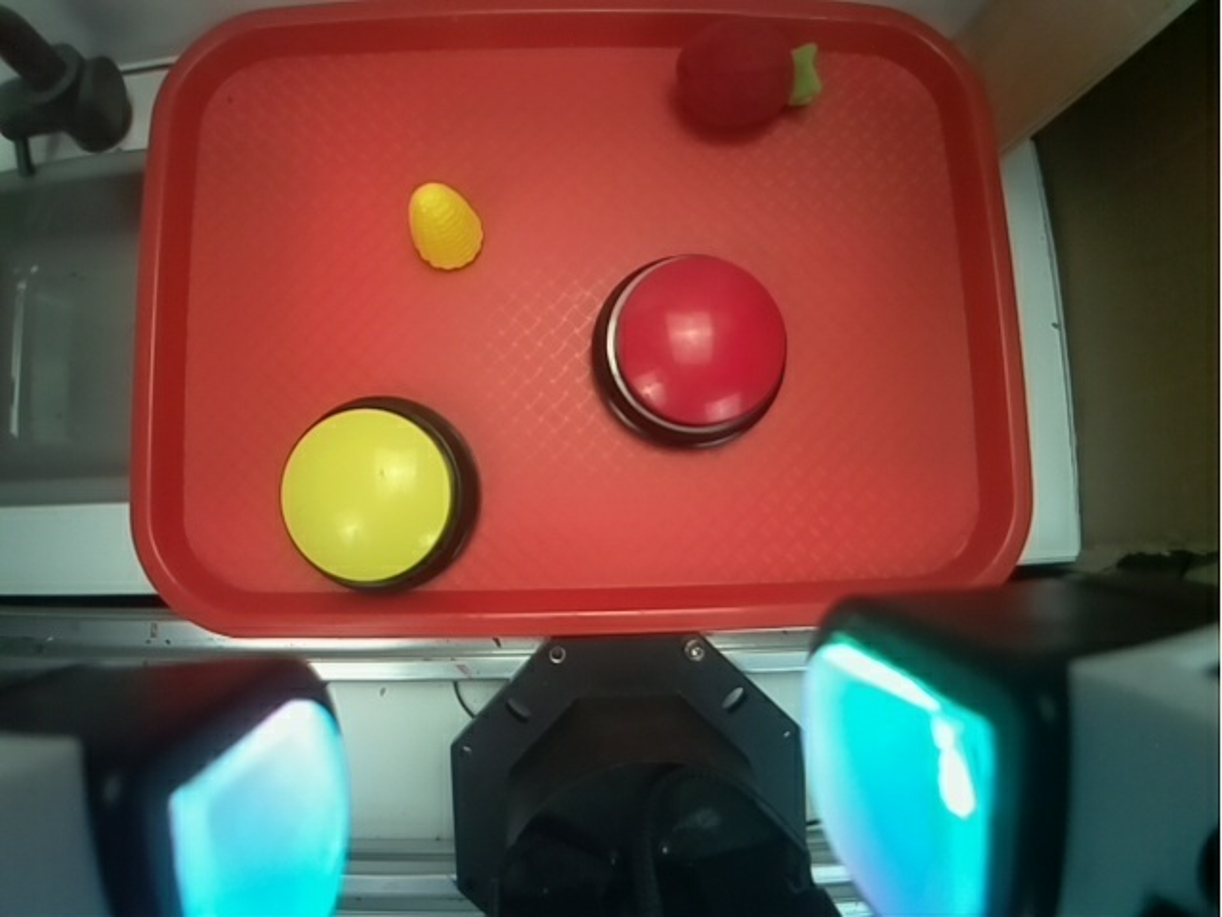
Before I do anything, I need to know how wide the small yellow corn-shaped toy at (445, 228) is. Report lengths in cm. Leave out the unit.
3.3

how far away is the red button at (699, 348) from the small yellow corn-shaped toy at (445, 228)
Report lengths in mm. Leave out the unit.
120

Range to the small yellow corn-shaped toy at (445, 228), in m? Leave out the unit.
0.267

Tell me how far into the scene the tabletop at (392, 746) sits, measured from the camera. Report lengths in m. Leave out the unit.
0.283

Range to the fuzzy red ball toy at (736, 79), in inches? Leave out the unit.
10.9

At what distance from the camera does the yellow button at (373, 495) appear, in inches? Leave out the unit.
9.9

